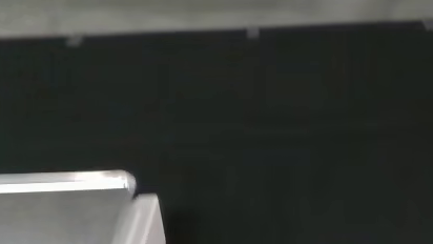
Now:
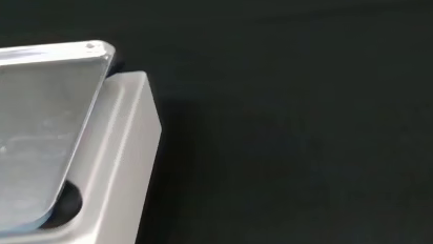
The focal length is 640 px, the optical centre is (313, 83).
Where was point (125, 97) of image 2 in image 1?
[140, 220]
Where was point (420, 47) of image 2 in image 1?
[389, 176]
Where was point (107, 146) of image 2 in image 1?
out of view
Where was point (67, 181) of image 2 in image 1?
out of view
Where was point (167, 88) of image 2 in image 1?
[172, 204]
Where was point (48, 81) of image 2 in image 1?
[80, 205]
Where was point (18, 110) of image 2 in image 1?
[56, 231]
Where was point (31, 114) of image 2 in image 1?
[66, 234]
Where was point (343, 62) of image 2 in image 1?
[323, 186]
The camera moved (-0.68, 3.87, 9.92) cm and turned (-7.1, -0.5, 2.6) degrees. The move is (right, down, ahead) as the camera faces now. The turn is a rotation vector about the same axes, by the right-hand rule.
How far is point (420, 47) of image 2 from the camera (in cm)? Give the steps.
Same point in image 1: (389, 176)
Lens distortion: small
Corrected for the turn = (389, 176) rotated by (7.1, 0.5, -2.6) degrees = (396, 93)
Parallax in y = 93 - 47 = 46 px
Pixels from centre = 93 - 83 = 10 px
Depth = (focal length * move down - pixels from centre * move ahead) / parallax = (640 * 3.87 - 10 * 9.92) / 46 = (2476.8 - 99.2) / 46 = 2377.6 / 46 = 51.7 cm
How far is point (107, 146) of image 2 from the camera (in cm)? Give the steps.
Same point in image 1: out of view, so can't triangulate
Estimated depth: about 35.0 cm
